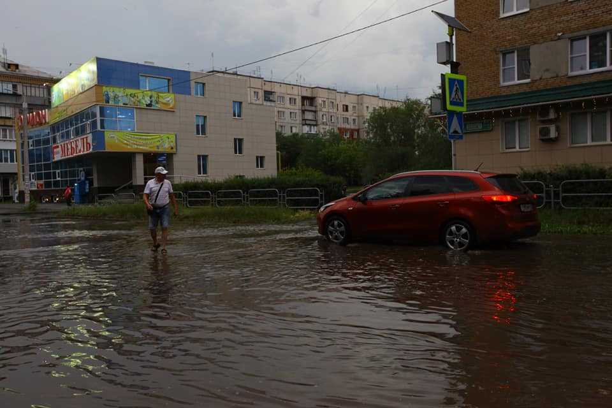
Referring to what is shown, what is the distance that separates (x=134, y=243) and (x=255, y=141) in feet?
125

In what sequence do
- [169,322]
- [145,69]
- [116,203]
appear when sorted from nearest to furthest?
1. [169,322]
2. [116,203]
3. [145,69]

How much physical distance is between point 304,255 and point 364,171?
2185 inches

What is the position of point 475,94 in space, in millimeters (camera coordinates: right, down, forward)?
(7339, -4751, 22812)

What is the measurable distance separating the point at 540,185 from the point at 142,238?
38.7 ft

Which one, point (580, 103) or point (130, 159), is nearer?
point (580, 103)

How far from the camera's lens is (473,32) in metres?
22.6

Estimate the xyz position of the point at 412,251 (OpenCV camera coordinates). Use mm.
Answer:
(2090, 930, 10336)

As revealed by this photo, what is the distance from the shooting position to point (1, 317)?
5848mm

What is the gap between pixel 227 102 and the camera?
1906 inches

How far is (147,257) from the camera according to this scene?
10500 millimetres

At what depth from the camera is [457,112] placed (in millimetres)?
14875

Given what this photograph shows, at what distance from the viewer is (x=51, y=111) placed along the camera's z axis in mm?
48281

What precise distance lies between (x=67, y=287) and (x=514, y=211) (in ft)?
25.2

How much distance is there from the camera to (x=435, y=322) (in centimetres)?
523

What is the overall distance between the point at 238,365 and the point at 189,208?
2085 cm

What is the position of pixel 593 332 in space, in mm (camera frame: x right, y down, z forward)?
(2594, 1160, 4770)

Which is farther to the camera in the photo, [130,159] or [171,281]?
[130,159]

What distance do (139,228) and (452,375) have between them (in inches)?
643

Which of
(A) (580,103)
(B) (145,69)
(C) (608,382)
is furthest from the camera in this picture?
(B) (145,69)

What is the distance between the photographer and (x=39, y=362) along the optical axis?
14.2ft

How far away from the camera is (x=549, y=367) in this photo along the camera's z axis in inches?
155

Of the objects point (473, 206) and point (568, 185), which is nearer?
point (473, 206)
